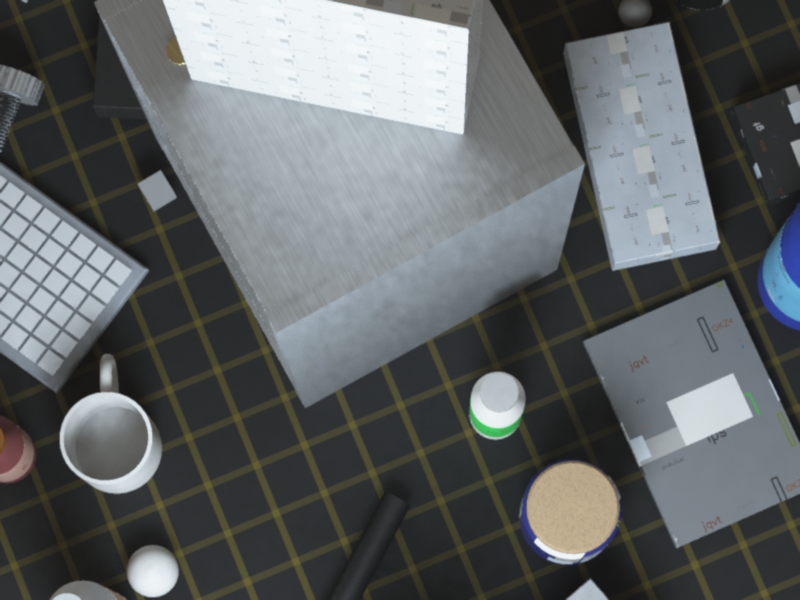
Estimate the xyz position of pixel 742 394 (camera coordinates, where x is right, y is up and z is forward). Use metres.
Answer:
(0.287, -0.079, 2.321)

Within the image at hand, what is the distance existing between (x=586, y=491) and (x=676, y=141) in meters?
0.319

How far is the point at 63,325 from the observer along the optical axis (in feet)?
7.657

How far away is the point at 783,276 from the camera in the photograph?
2210mm

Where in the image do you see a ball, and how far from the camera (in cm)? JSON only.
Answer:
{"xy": [635, 12], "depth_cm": 235.7}

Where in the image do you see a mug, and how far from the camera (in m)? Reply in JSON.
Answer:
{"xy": [110, 437], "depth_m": 2.328}

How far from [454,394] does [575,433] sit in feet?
0.351

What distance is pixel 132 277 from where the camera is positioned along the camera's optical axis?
2340mm

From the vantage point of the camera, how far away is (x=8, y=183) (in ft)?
7.713

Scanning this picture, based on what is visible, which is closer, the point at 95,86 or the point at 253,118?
the point at 253,118

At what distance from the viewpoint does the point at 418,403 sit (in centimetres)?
233.4

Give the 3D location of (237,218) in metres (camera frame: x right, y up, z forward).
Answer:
(-0.113, 0.057, 1.921)

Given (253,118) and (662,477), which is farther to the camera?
(662,477)

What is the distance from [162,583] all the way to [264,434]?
0.155 meters

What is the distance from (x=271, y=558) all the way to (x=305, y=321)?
1.439ft

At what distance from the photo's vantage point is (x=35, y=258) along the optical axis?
2340 millimetres

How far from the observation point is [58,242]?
2.345m

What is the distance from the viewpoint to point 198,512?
2.321 meters
